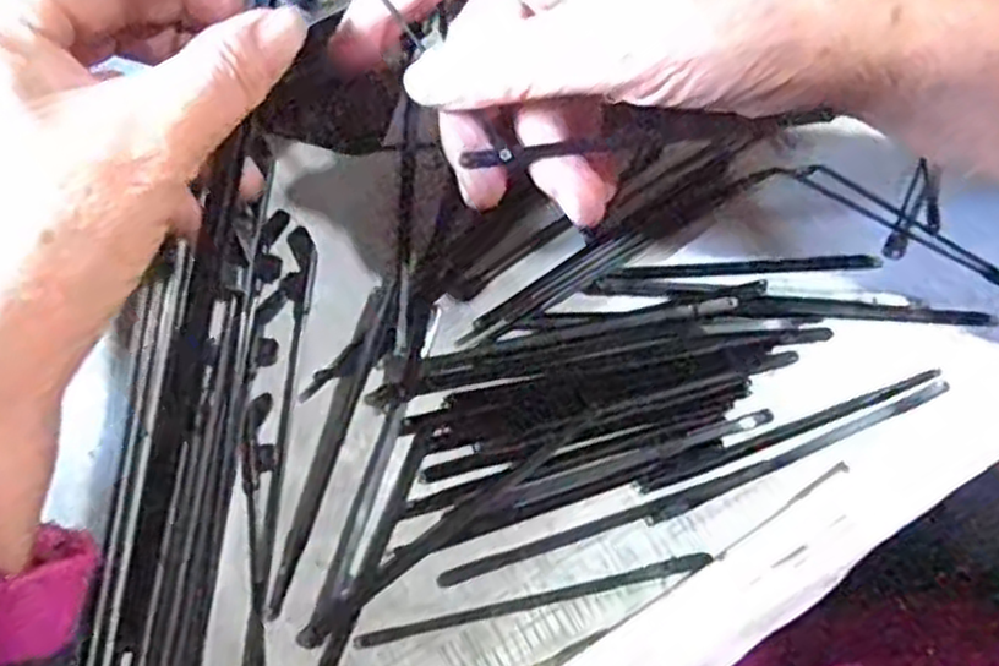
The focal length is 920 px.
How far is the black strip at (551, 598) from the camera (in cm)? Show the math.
Edges: (353, 643), (712, 558)
Physical size ~ 10.3 cm
Apparent size = sqrt((712 - 353)**2 + (643 - 558)**2) = 369 px
Distance = focal length * physical size / apparent size = 920 * 10.3 / 369 = 25.7 cm
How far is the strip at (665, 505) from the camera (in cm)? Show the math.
Edges: (446, 587), (940, 381)
Physical size ~ 15.7 cm
Apparent size = sqrt((940 - 446)**2 + (587 - 381)**2) = 535 px
Distance = focal length * physical size / apparent size = 920 * 15.7 / 535 = 27.0 cm
